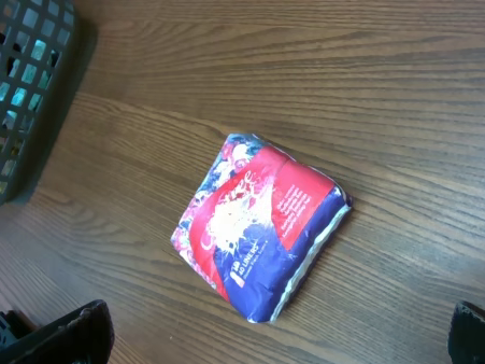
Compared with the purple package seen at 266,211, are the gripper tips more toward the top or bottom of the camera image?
bottom

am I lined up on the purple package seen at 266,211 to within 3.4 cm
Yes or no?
no

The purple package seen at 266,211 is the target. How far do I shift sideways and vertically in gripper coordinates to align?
left by 1.1 cm; down by 6.1 cm

